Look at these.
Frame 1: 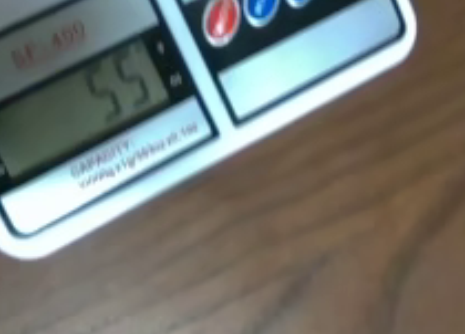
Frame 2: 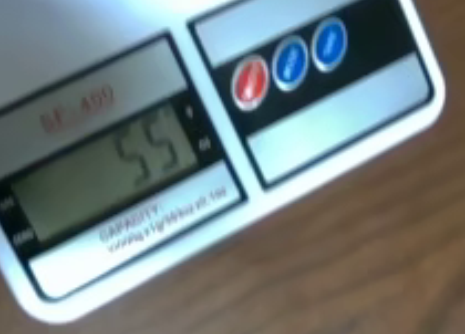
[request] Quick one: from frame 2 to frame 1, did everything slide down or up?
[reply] up
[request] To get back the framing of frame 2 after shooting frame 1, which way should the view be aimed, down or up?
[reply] up
